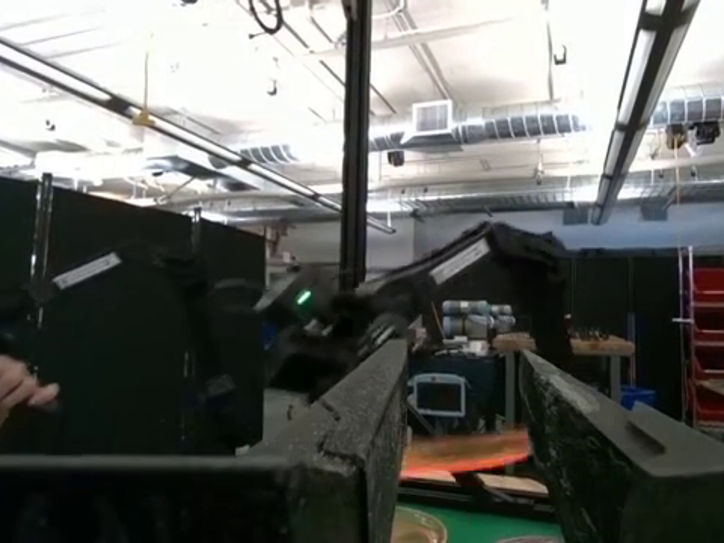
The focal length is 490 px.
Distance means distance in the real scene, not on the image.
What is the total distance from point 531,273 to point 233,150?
3905 millimetres

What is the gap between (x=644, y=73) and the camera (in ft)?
7.710

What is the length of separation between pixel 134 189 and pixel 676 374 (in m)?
5.065

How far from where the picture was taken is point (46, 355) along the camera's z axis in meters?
2.148

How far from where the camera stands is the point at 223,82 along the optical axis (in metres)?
3.560

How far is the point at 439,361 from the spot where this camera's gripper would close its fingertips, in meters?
2.673

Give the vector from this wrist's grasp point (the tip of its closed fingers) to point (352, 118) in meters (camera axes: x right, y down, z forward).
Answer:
(-0.036, -0.282, 0.736)

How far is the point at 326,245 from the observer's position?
16.896 feet

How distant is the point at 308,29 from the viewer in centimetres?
304.7

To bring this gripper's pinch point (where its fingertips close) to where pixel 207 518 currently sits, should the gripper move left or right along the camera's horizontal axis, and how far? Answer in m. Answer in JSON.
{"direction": "left", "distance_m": 0.033}

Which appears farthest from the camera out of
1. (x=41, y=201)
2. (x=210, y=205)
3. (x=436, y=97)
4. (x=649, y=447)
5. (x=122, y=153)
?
(x=210, y=205)

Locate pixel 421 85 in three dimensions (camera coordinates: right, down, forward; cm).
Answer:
(44.3, -136.6, 354.5)

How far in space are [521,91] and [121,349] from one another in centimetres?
308.8

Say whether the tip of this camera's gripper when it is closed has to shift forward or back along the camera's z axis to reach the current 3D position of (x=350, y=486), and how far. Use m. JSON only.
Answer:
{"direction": "back", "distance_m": 0.051}

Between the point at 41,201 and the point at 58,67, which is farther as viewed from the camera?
the point at 58,67

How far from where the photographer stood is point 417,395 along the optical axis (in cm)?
266.9

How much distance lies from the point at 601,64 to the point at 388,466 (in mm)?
3677

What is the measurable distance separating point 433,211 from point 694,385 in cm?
276.4

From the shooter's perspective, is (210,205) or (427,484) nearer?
(427,484)

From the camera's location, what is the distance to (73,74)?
3.391 meters

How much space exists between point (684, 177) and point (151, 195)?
4.938 metres

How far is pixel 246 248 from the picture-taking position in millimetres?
3415

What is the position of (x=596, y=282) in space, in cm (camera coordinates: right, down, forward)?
(191.0, 9.1, 379.1)

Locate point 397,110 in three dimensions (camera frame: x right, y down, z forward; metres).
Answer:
(0.290, -1.282, 3.879)

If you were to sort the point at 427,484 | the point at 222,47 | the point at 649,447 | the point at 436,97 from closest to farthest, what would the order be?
1. the point at 649,447
2. the point at 427,484
3. the point at 222,47
4. the point at 436,97

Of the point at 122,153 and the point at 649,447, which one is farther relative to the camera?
the point at 122,153

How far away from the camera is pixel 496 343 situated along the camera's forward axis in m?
2.736
